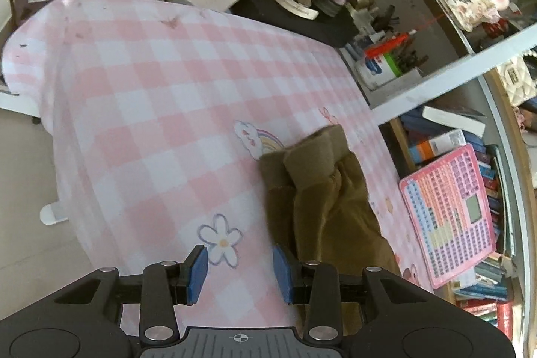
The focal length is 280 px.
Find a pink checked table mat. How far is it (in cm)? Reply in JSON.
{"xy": [151, 111], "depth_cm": 19.3}
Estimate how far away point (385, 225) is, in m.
0.428
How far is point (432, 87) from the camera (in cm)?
47.6
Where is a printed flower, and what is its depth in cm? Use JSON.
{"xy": [220, 239], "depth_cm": 19.9}
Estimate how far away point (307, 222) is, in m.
0.212
